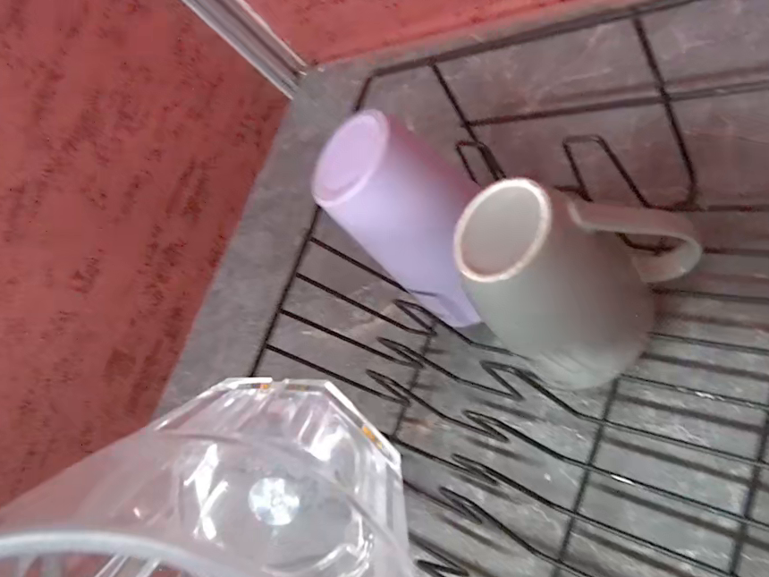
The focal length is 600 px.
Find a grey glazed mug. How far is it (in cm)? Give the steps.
Pixel: (559, 286)
Edge pixels: (546, 382), (587, 202)
Size in pixels = sqrt((587 - 546)**2 + (382 - 202)**2) = 185 px
Real size ~ 9.4 cm
Distance from the camera = focal length * real size / size in pixels = 600 * 9.4 / 185 = 30.5 cm
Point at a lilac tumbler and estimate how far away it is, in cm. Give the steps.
Pixel: (385, 186)
Edge pixels: (375, 261), (456, 171)
Size in pixels = sqrt((456 - 375)**2 + (261 - 171)**2) = 121 px
Real size ~ 6.8 cm
Distance from the camera = focal length * real size / size in pixels = 600 * 6.8 / 121 = 33.7 cm
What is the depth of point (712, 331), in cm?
33.9
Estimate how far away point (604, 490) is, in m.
0.34
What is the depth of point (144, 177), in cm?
71.6
